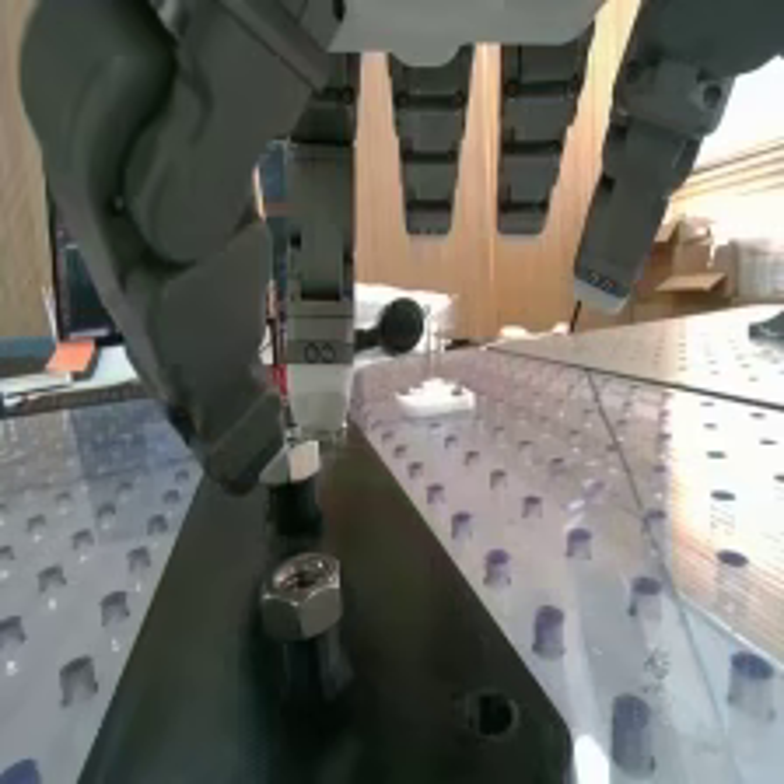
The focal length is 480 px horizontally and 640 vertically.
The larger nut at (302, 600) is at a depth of 7.7 centimeters.
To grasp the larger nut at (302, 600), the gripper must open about 1.3 centimeters.
